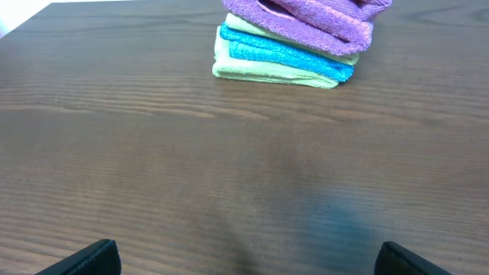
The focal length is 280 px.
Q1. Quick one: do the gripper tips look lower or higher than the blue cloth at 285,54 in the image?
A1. Lower

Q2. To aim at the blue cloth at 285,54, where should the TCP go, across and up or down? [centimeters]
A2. 4.7 to the right and 3.6 up

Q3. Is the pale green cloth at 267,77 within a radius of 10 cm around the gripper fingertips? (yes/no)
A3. No

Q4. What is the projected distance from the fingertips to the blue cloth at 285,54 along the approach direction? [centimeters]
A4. 26.2

